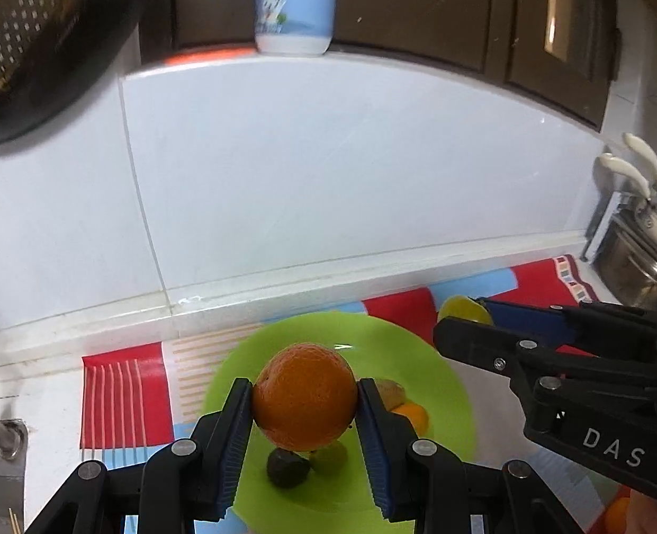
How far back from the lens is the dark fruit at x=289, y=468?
18.1 centimetres
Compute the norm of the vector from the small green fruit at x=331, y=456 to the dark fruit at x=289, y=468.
3.0 centimetres
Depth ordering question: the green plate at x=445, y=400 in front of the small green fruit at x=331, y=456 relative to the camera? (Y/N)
N
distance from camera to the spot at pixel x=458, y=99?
25.1 centimetres
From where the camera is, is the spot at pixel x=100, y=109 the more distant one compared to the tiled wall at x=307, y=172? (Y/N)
N
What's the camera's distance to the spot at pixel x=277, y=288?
29.9 centimetres
